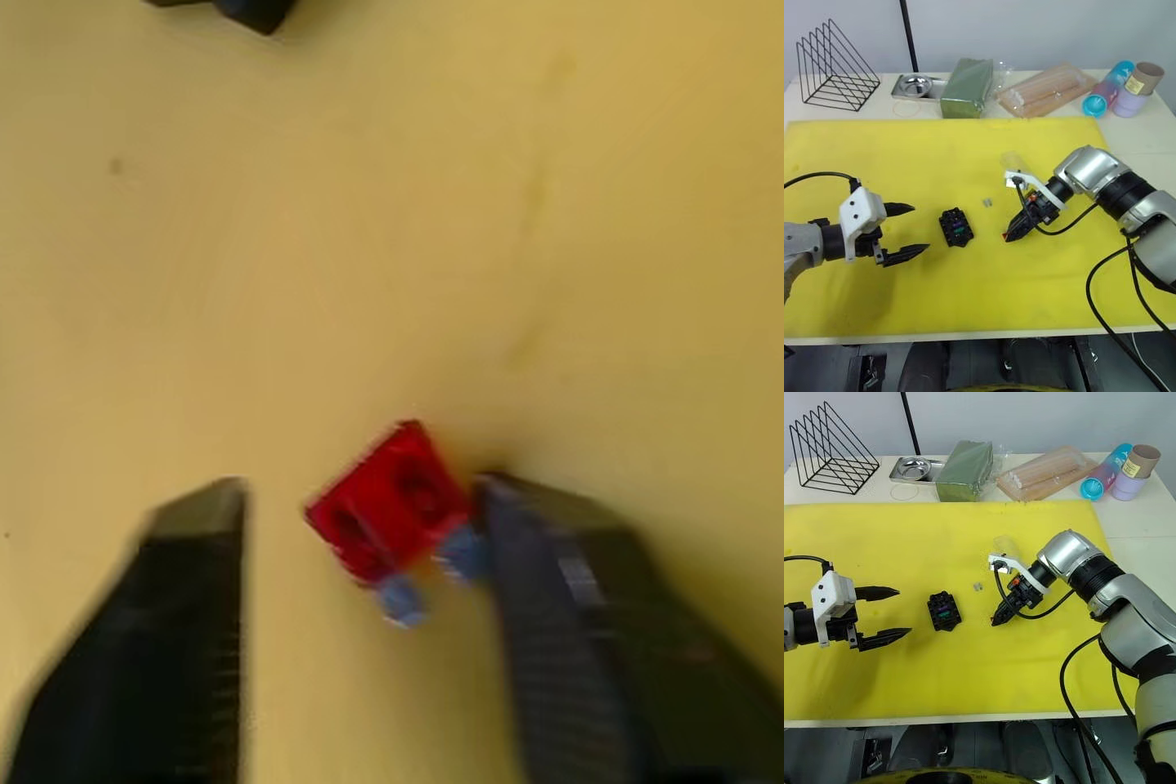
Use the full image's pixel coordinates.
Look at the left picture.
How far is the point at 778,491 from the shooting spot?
83mm

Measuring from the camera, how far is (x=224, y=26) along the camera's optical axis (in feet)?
0.416

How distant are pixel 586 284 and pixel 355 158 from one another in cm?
3.6

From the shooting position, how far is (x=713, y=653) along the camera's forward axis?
0.069 m

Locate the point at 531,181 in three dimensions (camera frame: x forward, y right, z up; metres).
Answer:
(0.099, 0.015, 0.022)

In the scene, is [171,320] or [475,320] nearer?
[475,320]

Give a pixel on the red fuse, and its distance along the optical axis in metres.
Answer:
(388, 509), 0.098 metres

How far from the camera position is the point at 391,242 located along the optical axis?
0.360 feet

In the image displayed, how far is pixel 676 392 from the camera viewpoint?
3.47 inches

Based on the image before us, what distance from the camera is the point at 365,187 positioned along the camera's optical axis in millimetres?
113

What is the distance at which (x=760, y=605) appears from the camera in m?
0.083

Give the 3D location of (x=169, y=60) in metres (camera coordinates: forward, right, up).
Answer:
(0.134, -0.034, 0.050)

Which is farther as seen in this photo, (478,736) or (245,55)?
(245,55)

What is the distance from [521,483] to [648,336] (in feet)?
0.064

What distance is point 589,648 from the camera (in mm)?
70

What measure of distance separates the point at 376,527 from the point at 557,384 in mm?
25

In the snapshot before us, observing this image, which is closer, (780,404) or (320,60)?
(780,404)
